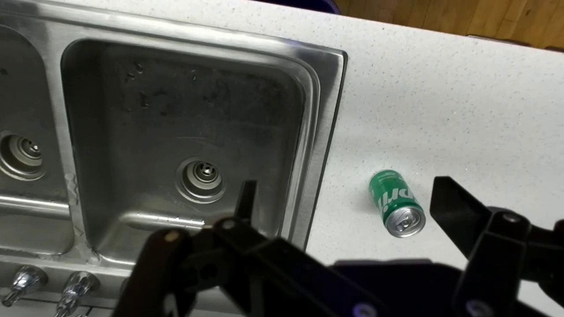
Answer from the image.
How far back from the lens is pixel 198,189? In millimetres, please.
719 millimetres
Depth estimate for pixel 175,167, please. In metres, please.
0.679 metres
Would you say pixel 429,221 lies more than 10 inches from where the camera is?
yes
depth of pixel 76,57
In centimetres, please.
48.4 centimetres
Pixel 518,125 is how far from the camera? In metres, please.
0.485 metres
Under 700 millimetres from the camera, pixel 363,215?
yes
